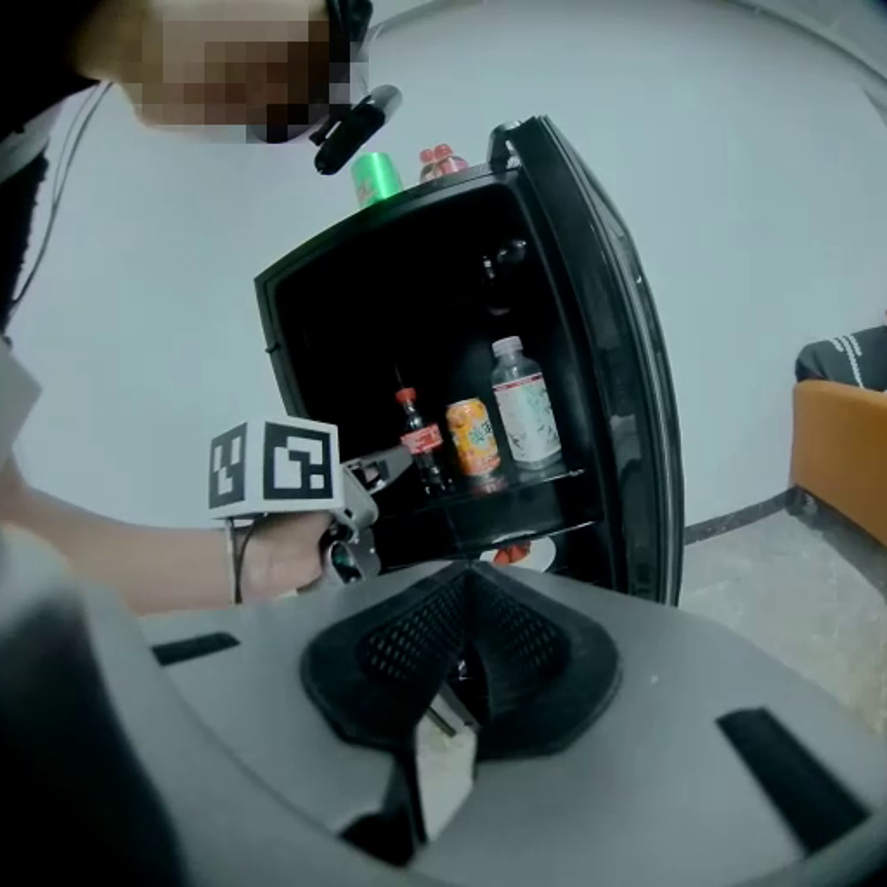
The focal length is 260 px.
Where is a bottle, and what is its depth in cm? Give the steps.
Pixel: (518, 380)
Edge pixels: (500, 409), (549, 396)
Apparent size = √((549 − 500)² + (409 − 396)²) = 51 px
True size ≈ 6.6 cm
Depth = focal length × true size / apparent size = 260 × 6.6 / 51 = 33.6 cm
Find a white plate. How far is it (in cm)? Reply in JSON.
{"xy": [541, 555], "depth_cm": 46.7}
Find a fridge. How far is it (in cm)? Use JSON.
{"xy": [376, 272], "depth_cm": 32.2}
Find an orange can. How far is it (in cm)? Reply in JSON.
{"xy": [468, 420], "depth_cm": 37.0}
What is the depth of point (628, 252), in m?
0.390
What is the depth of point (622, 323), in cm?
18.5
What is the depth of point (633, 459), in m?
0.218
